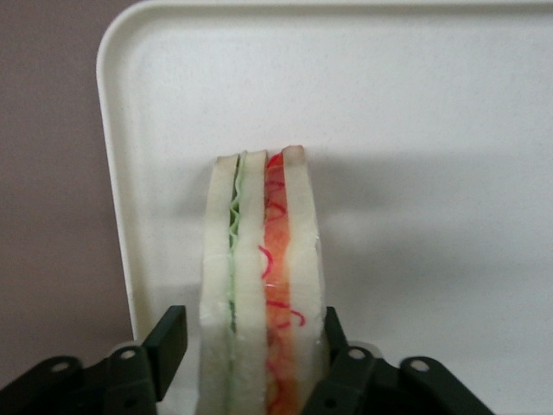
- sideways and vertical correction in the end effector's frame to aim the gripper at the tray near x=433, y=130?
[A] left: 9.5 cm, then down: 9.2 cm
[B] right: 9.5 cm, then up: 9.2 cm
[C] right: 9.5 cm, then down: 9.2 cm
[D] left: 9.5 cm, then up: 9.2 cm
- [B]
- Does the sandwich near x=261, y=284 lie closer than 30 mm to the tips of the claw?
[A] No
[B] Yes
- [A]
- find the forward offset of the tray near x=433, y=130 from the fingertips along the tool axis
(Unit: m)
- 0.031 m.
